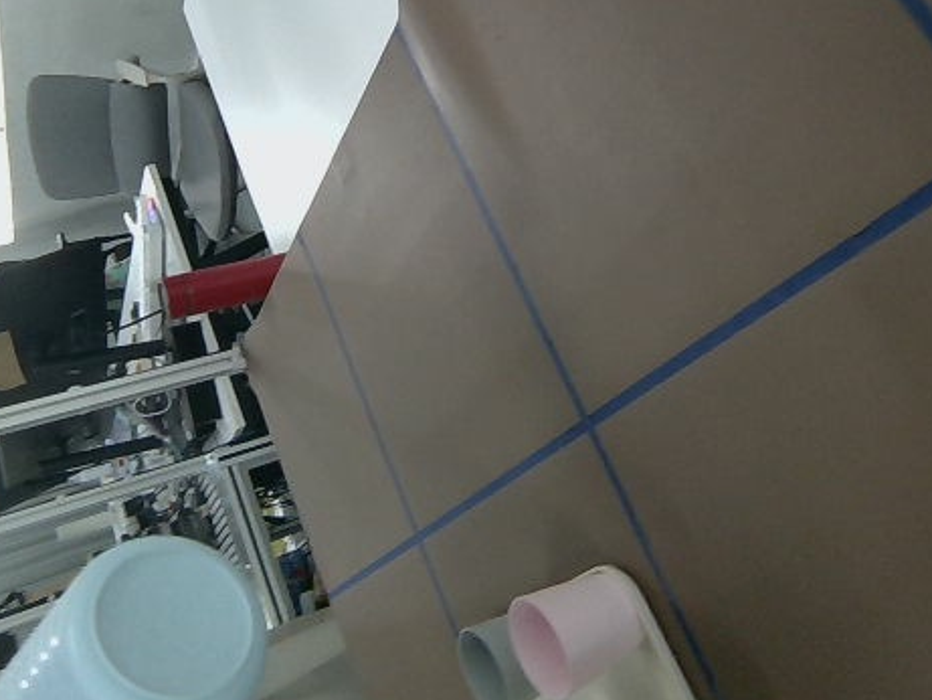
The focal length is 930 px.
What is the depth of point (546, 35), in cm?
67.8
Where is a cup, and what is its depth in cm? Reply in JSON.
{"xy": [577, 626], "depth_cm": 66.2}
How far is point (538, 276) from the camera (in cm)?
74.3
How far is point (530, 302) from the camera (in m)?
0.762
